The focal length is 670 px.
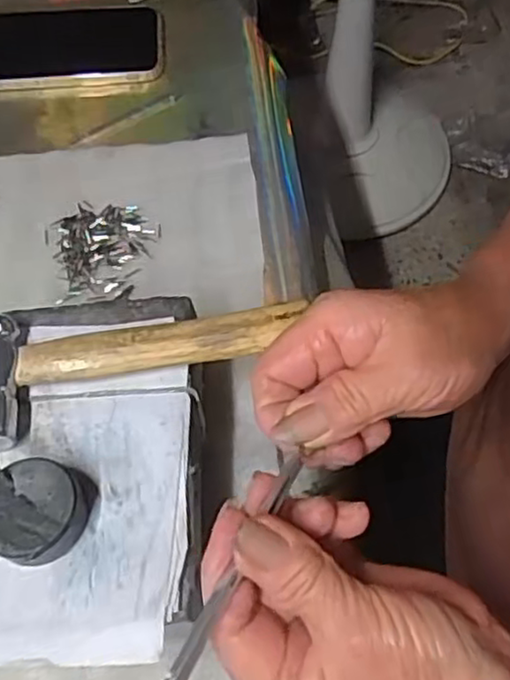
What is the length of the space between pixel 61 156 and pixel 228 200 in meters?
0.119

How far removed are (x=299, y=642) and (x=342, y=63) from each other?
0.847 meters

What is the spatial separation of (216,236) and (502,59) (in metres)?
0.959

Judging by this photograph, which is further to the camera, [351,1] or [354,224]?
[354,224]

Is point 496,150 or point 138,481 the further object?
point 496,150

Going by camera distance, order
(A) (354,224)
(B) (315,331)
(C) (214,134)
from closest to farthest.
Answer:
1. (B) (315,331)
2. (C) (214,134)
3. (A) (354,224)

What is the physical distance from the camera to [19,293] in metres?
0.418

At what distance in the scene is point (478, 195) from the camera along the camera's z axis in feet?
3.454

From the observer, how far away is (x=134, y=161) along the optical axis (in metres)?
0.457

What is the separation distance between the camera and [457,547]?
357mm

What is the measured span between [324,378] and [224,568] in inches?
3.02

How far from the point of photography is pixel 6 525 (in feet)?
0.910

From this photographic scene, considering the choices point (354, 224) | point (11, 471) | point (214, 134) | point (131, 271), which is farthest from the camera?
point (354, 224)

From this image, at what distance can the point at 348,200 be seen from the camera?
1.003 metres

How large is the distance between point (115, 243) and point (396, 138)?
0.779 meters

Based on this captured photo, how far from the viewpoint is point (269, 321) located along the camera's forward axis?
1.047ft

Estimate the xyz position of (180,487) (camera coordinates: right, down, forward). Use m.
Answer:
(-0.031, 0.062, 0.301)

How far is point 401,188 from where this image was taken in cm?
103.7

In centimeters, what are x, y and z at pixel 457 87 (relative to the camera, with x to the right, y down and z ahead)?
(35.8, -44.7, 112.9)

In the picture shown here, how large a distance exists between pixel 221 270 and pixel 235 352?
0.114 m

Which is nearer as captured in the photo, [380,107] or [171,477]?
[171,477]

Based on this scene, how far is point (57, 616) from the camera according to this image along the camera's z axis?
0.279 meters

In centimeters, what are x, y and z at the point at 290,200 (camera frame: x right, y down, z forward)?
(2.5, -9.6, 45.2)
